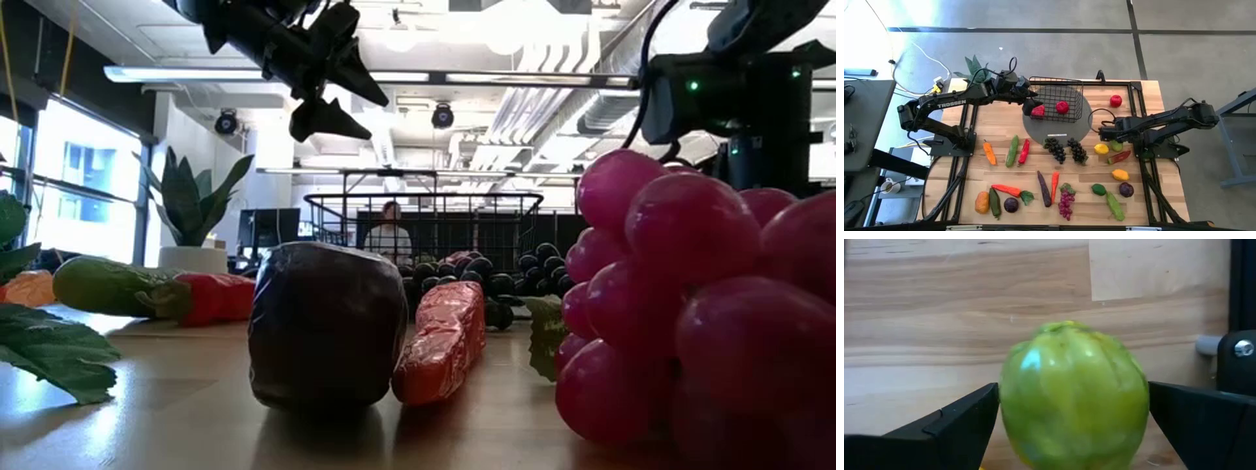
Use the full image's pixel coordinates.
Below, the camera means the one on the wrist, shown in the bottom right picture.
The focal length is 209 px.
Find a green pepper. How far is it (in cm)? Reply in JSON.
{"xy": [1074, 401], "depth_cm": 8.1}
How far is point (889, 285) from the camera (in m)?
0.12
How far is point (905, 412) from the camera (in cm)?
13.0
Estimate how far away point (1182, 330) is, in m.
0.14
